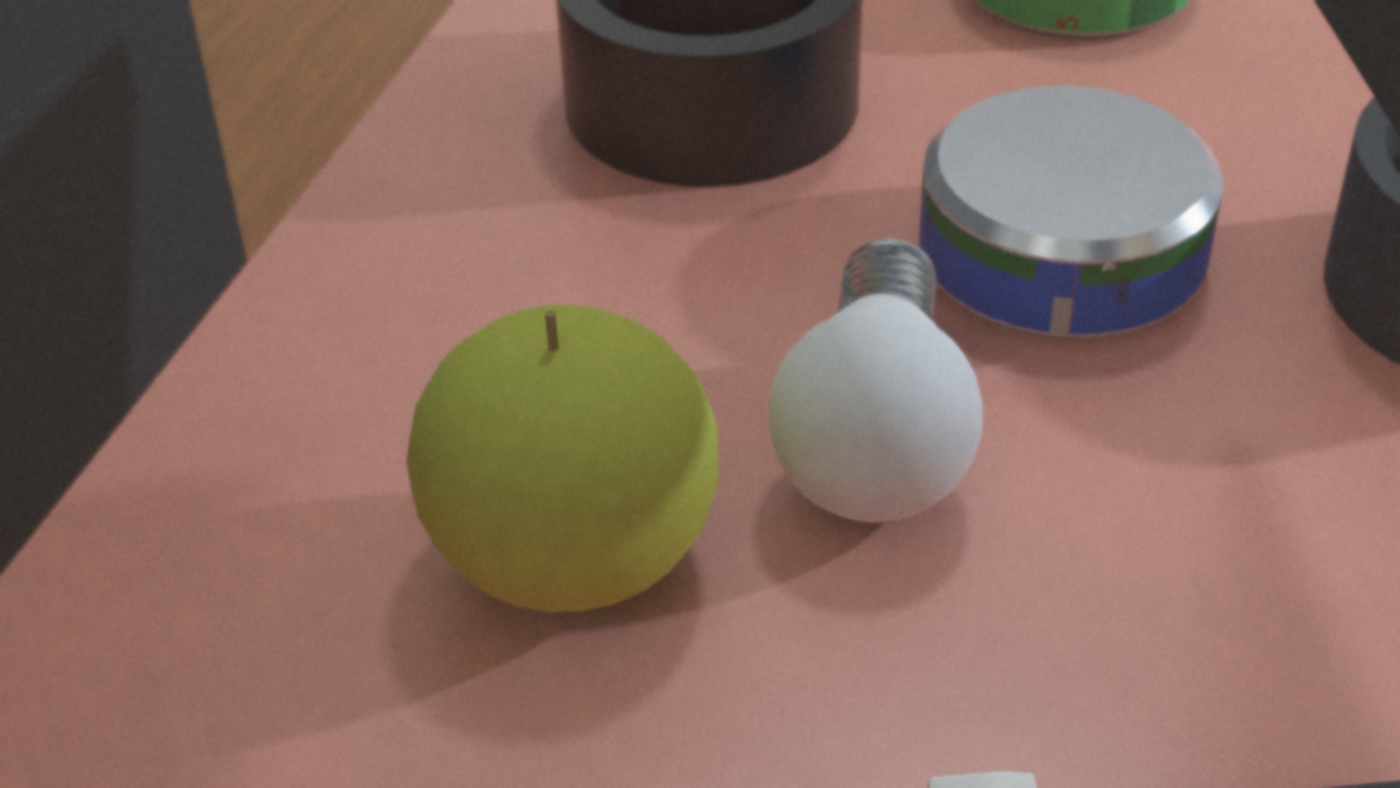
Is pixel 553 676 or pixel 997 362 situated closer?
pixel 553 676

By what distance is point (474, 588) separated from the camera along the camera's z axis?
1.626 ft

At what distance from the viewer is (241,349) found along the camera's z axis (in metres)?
0.57

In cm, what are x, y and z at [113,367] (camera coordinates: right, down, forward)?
(-27.3, -1.2, 92.2)

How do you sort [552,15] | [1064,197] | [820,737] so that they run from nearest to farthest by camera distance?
[820,737], [1064,197], [552,15]

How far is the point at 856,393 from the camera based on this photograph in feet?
1.56

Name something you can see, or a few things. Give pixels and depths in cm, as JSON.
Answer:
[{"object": "bulb", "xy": [877, 395], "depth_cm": 47.4}]

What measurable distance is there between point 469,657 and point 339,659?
3.2cm

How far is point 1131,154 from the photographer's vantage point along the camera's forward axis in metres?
0.57

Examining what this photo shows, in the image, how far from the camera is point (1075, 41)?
68.0 centimetres

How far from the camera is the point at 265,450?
536 millimetres

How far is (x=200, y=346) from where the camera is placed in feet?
1.87

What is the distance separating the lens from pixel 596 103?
619mm

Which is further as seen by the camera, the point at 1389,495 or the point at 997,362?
the point at 997,362

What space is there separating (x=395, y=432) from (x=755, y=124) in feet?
0.50

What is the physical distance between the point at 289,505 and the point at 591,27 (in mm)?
180

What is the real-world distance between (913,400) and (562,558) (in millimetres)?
93

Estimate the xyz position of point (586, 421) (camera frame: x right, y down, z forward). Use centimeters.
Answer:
(-2.6, 0.6, 44.5)
